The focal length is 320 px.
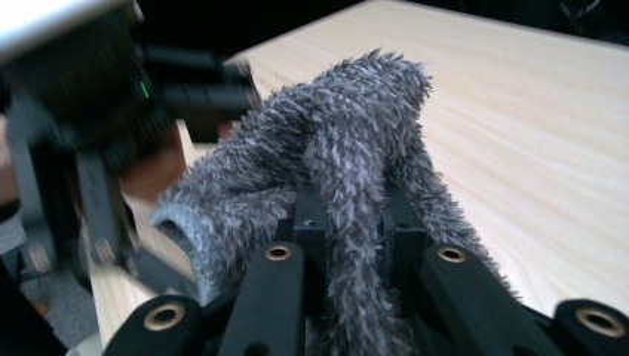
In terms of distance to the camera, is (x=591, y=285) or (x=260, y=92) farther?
(x=260, y=92)

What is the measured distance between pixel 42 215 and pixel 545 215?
0.300 m

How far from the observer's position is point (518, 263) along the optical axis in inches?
8.48

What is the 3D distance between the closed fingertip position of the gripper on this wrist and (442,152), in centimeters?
22.2

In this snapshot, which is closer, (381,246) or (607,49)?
(381,246)

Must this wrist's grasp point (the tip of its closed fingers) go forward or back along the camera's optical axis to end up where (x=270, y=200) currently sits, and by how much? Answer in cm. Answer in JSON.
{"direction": "back", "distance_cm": 1.8}

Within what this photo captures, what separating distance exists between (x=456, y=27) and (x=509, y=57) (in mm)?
120

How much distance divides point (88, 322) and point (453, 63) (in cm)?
118.4

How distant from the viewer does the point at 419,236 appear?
7.4 cm

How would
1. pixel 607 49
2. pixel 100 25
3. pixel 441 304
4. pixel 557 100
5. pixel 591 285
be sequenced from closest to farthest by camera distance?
pixel 441 304 → pixel 100 25 → pixel 591 285 → pixel 557 100 → pixel 607 49

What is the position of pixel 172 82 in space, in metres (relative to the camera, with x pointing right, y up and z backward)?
(-0.077, 0.052, -0.174)

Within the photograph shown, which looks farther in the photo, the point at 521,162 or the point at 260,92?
the point at 260,92

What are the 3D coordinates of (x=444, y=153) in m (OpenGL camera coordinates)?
(0.122, 0.023, -0.301)

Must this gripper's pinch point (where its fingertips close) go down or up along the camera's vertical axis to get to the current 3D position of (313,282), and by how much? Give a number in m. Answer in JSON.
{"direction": "down", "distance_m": 0.018}

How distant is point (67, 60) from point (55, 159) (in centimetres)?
4.2

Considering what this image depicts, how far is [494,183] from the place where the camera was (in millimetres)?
267

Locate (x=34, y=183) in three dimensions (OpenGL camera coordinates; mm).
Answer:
(-111, -2, -128)

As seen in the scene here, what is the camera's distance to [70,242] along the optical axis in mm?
129

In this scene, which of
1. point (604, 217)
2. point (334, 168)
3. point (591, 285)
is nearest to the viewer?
point (334, 168)

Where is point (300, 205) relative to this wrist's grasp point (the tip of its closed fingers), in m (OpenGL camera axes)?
(-0.012, -0.001, 0.030)

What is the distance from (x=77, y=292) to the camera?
1.052m

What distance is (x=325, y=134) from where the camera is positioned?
8.8cm

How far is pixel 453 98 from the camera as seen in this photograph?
14.19 inches

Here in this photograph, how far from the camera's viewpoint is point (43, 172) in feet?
0.432

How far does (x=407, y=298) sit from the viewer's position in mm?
78

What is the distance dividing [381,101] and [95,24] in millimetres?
126

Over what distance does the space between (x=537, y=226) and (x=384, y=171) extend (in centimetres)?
20.0
